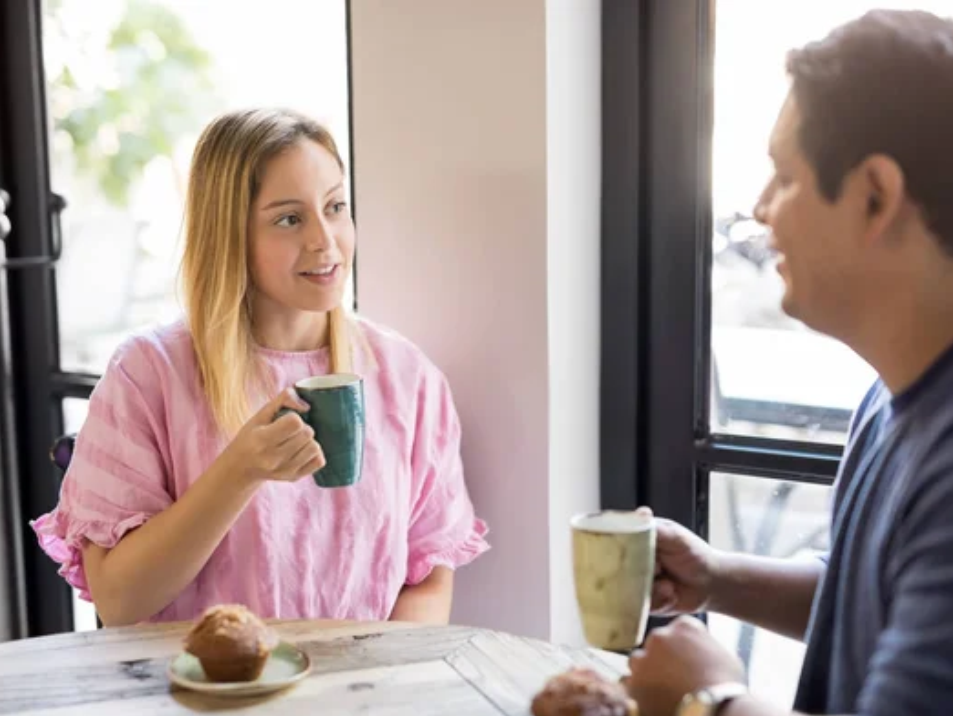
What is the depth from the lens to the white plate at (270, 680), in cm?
141.0
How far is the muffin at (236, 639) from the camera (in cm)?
138.9
